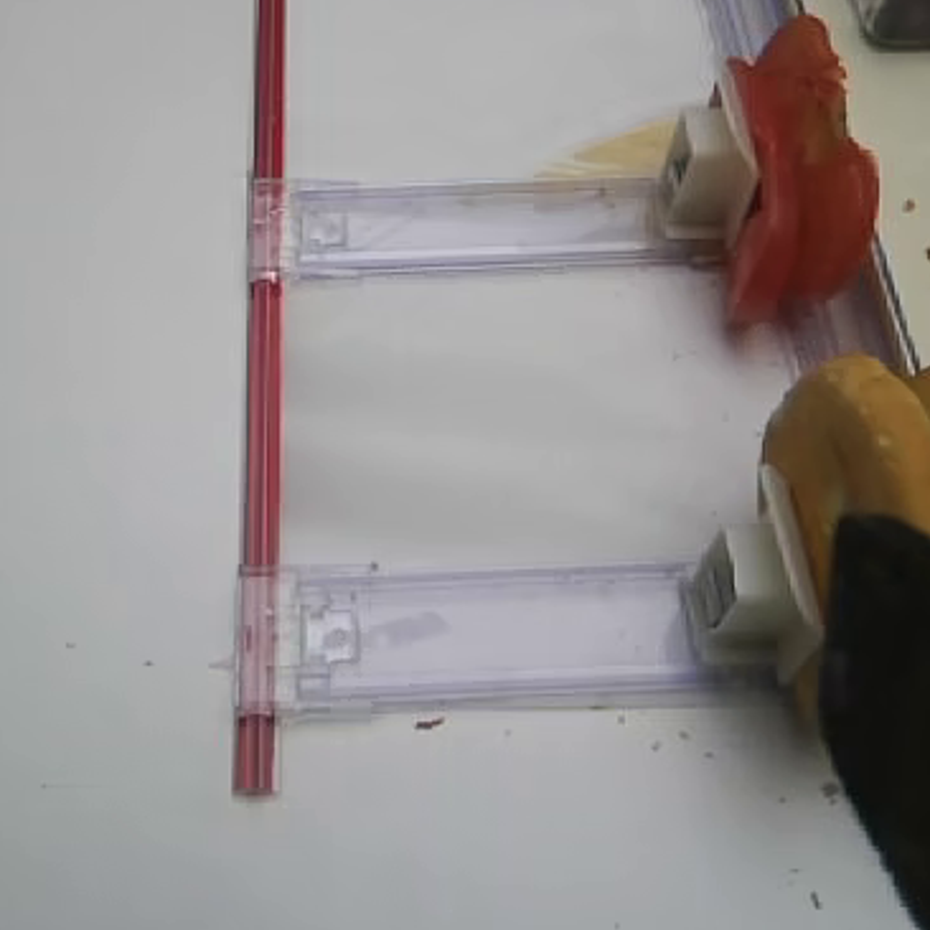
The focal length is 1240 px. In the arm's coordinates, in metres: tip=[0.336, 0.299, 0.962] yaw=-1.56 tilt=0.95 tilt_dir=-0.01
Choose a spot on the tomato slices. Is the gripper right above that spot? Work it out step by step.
Tomato slices: pixel (796, 191)
Where the gripper would land: (356, 921)
Offset right in the picture ≈ 0.126 m
Offset up in the picture ≈ 0.180 m
Picture right, in the arm's axes = (cos(yaw), sin(yaw)) = (cos(-1.56), sin(-1.56)) = (0.011, -1.000)
Picture up, in the arm's axes = (-sin(yaw), cos(yaw)) = (1.000, 0.011)
Move = offset right × picture right + offset up × picture up = 0.126 × (0.011, -1.000) + 0.180 × (1.000, 0.011) = (0.181, -0.124) m
Goal = tip + move = (0.336, 0.299) + (0.181, -0.124) = (0.517, 0.175) m
Distance to move = √(0.181² + (-0.124)²) = 0.219 m
Lined up (within 0.02 m)? 0.219 ≥ 0.02, so no
